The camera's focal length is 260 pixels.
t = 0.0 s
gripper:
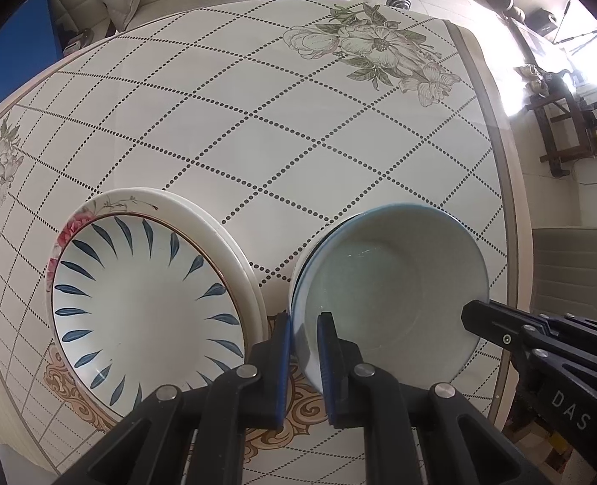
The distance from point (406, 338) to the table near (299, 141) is 17 cm.
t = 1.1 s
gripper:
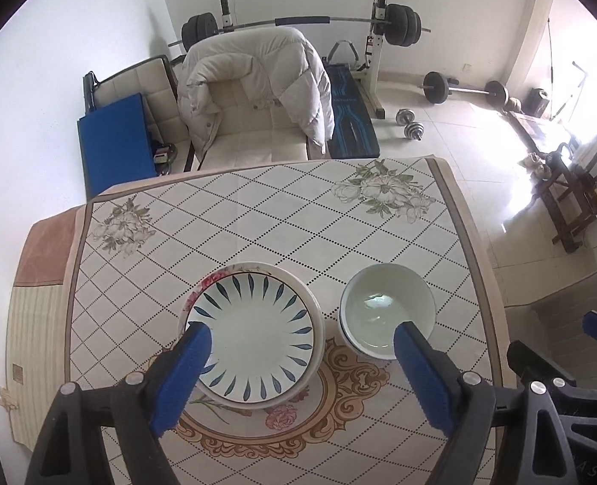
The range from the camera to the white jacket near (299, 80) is 79 cm.
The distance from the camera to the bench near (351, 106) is 146 cm.
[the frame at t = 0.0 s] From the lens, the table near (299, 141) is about 21 cm away.
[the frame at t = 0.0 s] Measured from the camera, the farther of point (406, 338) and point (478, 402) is point (478, 402).
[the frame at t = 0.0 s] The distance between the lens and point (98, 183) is 19 cm.
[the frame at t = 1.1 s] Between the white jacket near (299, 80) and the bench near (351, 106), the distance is 79 cm.
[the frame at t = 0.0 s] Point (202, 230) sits 16 cm from the camera.
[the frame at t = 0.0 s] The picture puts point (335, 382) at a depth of 8 cm.
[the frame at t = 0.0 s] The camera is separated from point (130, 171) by 19 cm.
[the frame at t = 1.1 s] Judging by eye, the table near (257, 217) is 46 cm from the camera.
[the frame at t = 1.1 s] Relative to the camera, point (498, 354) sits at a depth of 32 cm.
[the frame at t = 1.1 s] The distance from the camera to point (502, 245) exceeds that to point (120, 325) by 80 cm.
